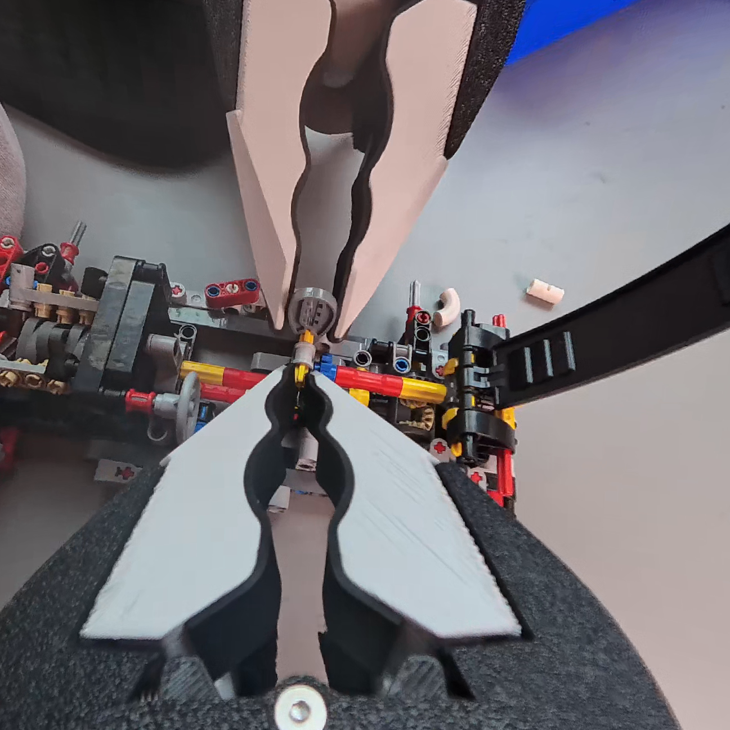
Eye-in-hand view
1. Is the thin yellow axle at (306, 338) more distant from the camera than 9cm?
Yep.
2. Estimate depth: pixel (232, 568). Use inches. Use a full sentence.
In this image, the depth of pixel (232, 568) is roughly 2.6in.
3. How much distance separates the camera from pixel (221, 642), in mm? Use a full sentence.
The depth of pixel (221, 642) is 61mm.
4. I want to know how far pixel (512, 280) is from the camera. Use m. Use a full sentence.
Pixel (512, 280) sits 0.260m from the camera.
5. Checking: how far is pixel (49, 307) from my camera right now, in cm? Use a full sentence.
From where the picture was taken, pixel (49, 307) is about 15.6cm away.
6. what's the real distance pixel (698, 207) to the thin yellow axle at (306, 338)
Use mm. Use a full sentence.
The segment joining pixel (698, 207) and the thin yellow axle at (306, 338) has a length of 288mm.
